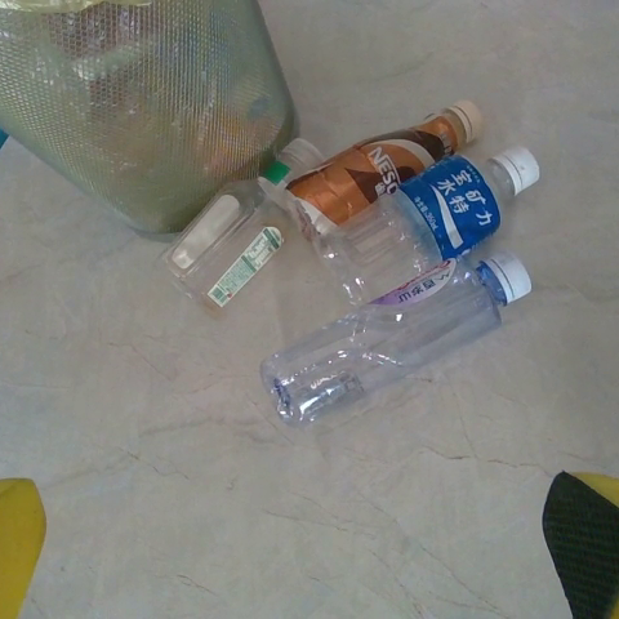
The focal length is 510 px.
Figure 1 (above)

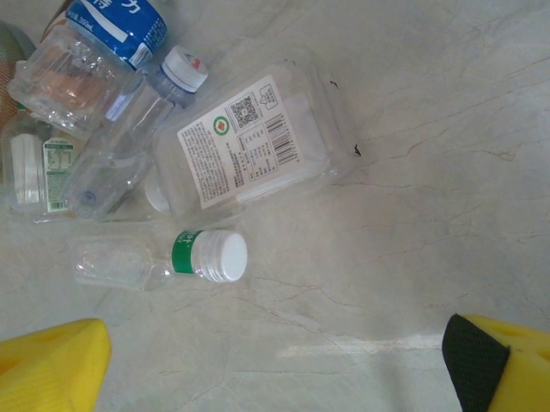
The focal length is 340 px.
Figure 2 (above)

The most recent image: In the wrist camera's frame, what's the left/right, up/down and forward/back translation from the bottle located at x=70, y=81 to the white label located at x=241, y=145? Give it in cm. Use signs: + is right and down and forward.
[13.7, 5.7, -3.8]

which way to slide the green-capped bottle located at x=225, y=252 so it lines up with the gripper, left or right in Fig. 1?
right

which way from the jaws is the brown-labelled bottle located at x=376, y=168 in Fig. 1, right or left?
right

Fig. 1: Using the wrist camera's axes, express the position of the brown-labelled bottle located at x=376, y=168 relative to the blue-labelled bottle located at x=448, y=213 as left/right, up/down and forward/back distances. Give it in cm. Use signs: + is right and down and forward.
[-4.0, -4.1, 3.9]

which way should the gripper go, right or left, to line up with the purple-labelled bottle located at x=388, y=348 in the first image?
right

